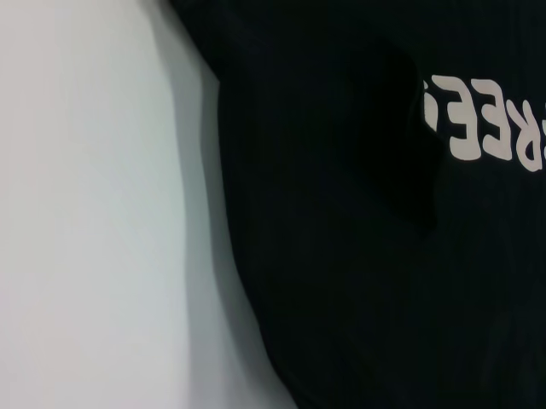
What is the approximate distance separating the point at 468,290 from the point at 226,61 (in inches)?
6.94

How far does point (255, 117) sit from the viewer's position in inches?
8.53

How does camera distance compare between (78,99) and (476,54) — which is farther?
(476,54)

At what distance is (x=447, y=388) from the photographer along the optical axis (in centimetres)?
25.5

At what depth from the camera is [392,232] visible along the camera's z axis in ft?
0.837

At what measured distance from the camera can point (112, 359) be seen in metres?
0.167

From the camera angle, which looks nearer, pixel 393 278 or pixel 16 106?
pixel 16 106

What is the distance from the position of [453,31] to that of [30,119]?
25.9 cm

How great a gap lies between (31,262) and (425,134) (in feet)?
0.567

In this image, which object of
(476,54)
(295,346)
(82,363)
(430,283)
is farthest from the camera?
(476,54)

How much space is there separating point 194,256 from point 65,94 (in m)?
0.072

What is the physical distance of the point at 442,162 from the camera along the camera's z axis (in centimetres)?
24.3

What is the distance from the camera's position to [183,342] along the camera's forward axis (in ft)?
0.599

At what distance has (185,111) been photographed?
20.5 cm

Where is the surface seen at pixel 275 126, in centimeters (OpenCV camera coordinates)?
(0.4, -3.5, 22.2)

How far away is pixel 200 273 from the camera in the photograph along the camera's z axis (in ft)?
0.632

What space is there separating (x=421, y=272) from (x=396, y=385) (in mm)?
58

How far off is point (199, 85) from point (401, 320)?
0.142 m

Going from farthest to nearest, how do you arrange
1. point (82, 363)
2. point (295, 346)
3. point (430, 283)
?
point (430, 283), point (295, 346), point (82, 363)

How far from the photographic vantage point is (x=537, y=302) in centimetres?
31.7

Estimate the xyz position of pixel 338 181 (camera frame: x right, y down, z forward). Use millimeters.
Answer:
(33, -12, 241)

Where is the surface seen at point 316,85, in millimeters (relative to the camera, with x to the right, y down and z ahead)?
(23, -56, 241)

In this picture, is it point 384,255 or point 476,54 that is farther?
point 476,54
